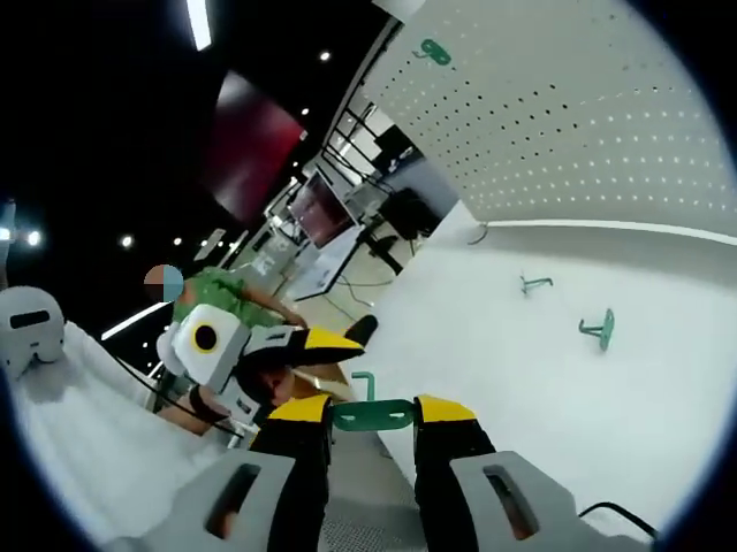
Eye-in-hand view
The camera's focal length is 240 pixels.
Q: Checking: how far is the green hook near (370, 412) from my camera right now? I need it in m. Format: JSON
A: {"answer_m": 0.106}
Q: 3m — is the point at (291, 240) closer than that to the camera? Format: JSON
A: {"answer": false}
